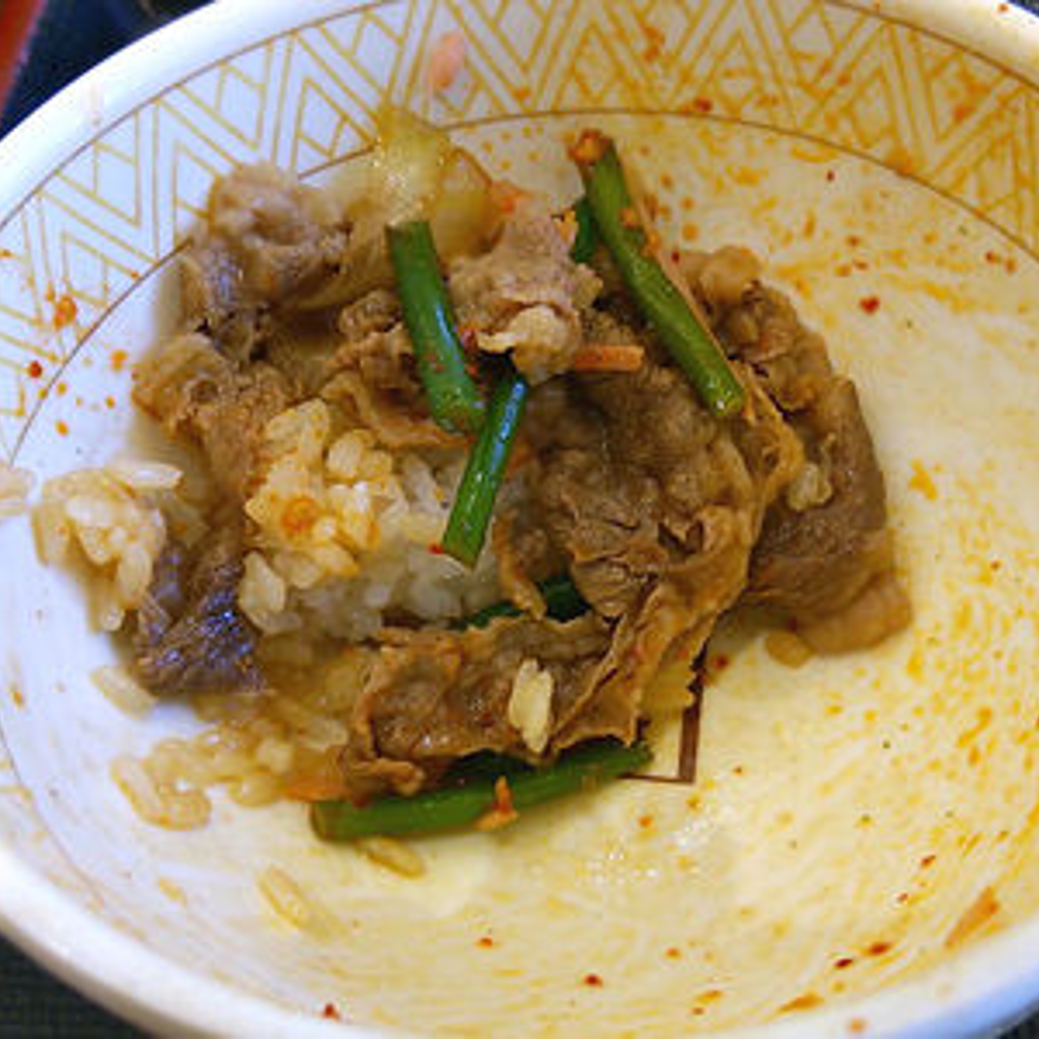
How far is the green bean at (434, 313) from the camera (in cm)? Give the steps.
Endpoints: (401, 224), (465, 433)
True span ≈ 2.9 cm
Span in pixels = √((465 − 401)² + (433 − 224)²) = 219 px
Focal length ≈ 1200 px
Distance = focal length × true span / span in pixels = 1200 × 2.9 / 219 = 15.9 cm
